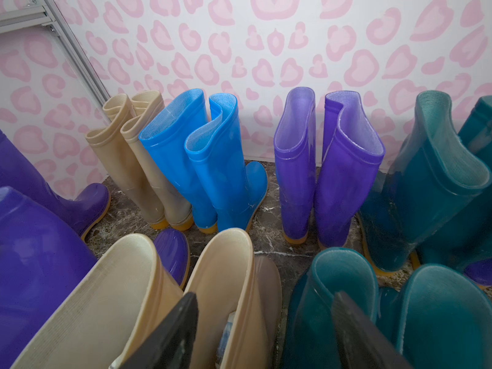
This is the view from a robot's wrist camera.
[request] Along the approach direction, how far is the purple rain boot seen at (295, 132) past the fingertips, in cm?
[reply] 21.1 centimeters ahead.
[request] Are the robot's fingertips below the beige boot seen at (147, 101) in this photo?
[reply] Yes.
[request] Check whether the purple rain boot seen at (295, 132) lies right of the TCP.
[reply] yes
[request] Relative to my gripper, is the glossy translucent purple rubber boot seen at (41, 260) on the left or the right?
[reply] I'd say left.
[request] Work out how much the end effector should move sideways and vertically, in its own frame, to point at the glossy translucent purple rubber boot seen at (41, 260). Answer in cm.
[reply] It's 20.9 centimeters to the left and 5.7 centimeters down in the gripper's frame.
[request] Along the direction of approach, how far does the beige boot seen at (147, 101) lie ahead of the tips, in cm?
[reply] Something like 35.9 centimeters.
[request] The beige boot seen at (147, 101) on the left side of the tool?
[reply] yes
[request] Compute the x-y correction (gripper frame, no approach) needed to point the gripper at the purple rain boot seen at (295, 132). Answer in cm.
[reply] The alignment correction needed for the purple rain boot seen at (295, 132) in gripper coordinates is 4.0 centimeters to the right and 2.4 centimeters up.
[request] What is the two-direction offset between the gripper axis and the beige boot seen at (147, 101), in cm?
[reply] The sideways and vertical offset from the gripper's axis to the beige boot seen at (147, 101) is 22.7 centimeters to the left and 4.5 centimeters up.
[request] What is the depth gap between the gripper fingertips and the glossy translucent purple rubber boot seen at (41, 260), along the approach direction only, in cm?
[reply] 7.9 centimeters in the pointing direction.
